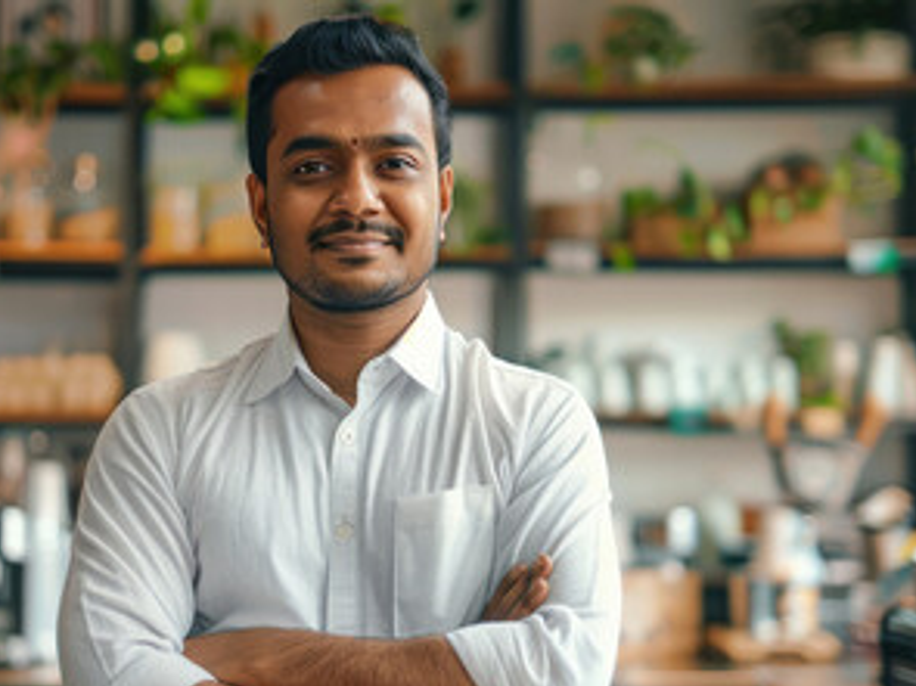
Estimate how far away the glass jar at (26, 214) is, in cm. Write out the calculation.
Edges: (28, 169), (28, 249)
Actual size ≈ 26.1 cm
Apparent size = 249 − 169 = 80 px
Focal length ≈ 1360 px
Distance from the camera = focal length × actual size / apparent size = 1360 × 26.1 / 80 = 443.7 cm
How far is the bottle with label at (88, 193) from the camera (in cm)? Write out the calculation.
Edges: (87, 152), (87, 244)
Actual size ≈ 30.4 cm
Apparent size = 244 − 152 = 92 px
Distance from the camera = focal length × actual size / apparent size = 1360 × 30.4 / 92 = 449.4 cm
